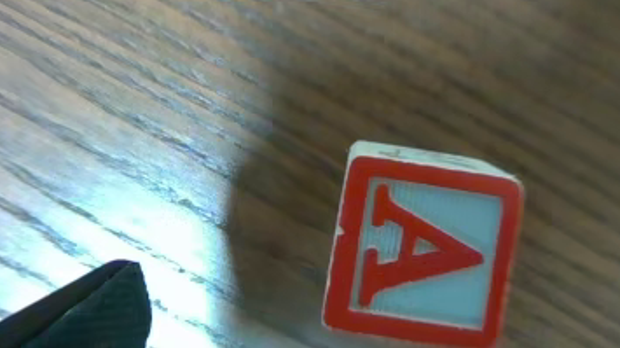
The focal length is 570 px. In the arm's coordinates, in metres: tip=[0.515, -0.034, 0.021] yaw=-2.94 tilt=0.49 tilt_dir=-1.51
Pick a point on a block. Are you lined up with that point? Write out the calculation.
Block: at (432, 205)
Spot straight below the gripper: (383, 294)
Offset right in the picture ~ 0.008 m
Offset up in the picture ~ 0.016 m
Picture right, in the arm's axes = (cos(yaw), sin(yaw)) = (cos(-2.94), sin(-2.94)) = (-0.980, -0.200)
Picture up, in the arm's axes = (-sin(yaw), cos(yaw)) = (0.200, -0.980)
Move = offset right * picture right + offset up * picture up = 0.008 * (-0.980, -0.200) + 0.016 * (0.200, -0.980) = (-0.005, -0.017) m
Target = tip + move = (0.515, -0.034) + (-0.005, -0.017) = (0.510, -0.051) m
Distance to move = sqrt((-0.005)**2 + (-0.017)**2) = 0.018 m
Lined up (within 0.02 m)? 0.018 < 0.02, so yes
